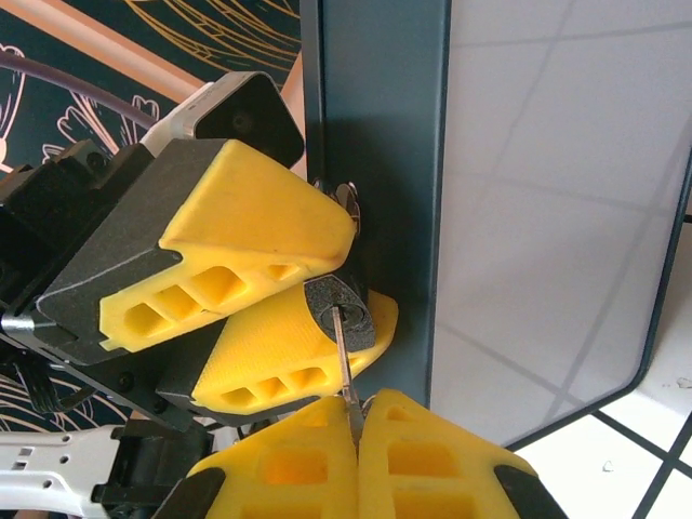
The straight-line distance between the key at (343,373) and the surface at (411,52) is 7.9 cm.
Going straight from the surface at (407,410) to the surface at (334,88) covers 10.1 cm.
Comparing the surface at (407,410) and the surface at (613,468), the more distant object is the surface at (613,468).
The camera sees the key at (343,373) at a depth of 10.1 cm.
The range from the camera to the surface at (334,88) is 13.5 cm.
Relative to the camera, the surface at (411,52) sits at a depth of 10.3 cm.
